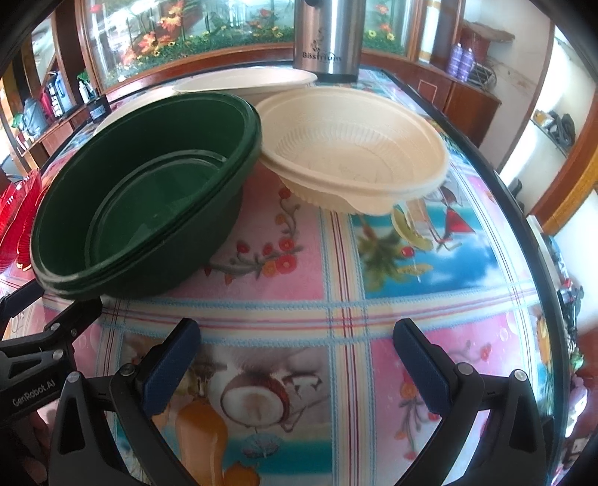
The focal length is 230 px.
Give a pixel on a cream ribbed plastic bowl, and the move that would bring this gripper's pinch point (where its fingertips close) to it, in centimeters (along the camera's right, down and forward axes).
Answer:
[355, 150], offset (5.1, -12.8, 5.6)

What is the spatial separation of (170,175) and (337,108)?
15.9 cm

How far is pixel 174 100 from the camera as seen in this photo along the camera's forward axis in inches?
5.36

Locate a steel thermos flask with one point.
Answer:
(327, 37)

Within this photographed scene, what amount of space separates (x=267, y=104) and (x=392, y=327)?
0.17m

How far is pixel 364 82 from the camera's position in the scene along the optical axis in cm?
32.5

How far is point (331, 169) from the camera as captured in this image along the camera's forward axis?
169 mm

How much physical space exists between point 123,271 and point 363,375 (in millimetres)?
113

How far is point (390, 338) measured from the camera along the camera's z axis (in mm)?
107

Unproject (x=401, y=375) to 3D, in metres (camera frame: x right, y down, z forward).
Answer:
(0.053, 0.062, 0.096)

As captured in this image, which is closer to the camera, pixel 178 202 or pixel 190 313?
pixel 190 313

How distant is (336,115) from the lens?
181mm

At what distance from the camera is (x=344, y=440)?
8.0cm

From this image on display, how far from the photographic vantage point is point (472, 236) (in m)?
0.14

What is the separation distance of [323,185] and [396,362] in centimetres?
9.5

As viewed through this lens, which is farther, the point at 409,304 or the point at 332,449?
the point at 409,304

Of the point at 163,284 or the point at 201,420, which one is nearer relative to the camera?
the point at 201,420

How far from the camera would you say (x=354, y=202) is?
0.10 meters

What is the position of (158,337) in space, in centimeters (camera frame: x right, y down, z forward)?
(-7.7, 4.7, 10.5)
